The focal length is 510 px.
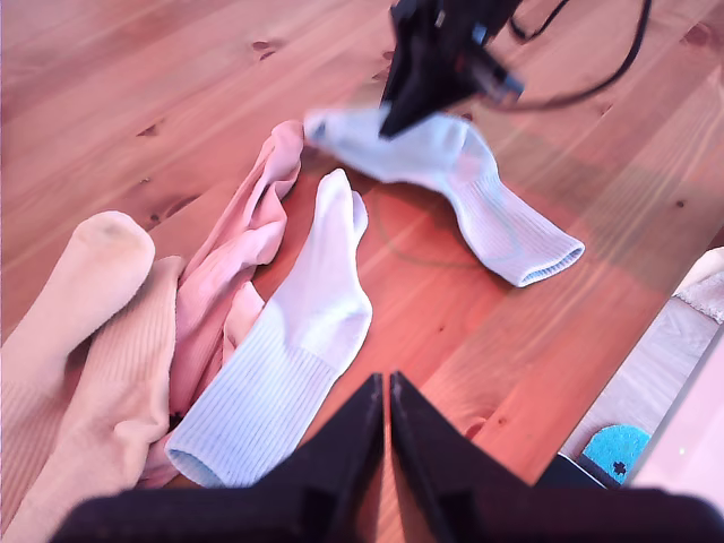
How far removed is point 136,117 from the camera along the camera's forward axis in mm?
455

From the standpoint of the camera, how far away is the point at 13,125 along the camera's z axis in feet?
1.472

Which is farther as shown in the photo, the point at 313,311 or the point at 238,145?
the point at 238,145

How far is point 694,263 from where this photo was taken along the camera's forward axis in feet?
1.271

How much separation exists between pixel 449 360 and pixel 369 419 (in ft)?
0.811

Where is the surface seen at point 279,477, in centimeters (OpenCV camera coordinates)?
(-1.4, 3.2, 8.1)

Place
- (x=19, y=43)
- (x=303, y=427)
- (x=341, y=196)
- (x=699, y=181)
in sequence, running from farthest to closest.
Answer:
(x=19, y=43) → (x=699, y=181) → (x=341, y=196) → (x=303, y=427)

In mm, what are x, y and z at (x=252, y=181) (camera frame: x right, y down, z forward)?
(-90, -74, 396)

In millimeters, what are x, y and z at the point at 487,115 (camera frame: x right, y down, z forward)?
(106, -146, 464)

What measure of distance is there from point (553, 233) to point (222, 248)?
9.44 inches

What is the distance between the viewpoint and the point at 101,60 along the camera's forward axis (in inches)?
19.41

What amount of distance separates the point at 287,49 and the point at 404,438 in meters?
0.490

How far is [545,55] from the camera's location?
0.508 meters

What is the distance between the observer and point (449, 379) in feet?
1.105

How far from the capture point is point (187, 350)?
330 millimetres

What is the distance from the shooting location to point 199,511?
0.181 feet

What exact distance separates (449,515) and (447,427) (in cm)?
3.1

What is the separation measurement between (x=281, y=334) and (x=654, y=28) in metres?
0.501

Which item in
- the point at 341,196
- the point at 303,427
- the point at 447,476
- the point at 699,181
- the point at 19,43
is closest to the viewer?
the point at 447,476

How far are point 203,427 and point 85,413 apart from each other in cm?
6.7

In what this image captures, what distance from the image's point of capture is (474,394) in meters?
0.332

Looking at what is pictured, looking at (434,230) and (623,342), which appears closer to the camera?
(623,342)

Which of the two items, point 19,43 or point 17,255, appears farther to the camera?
point 19,43
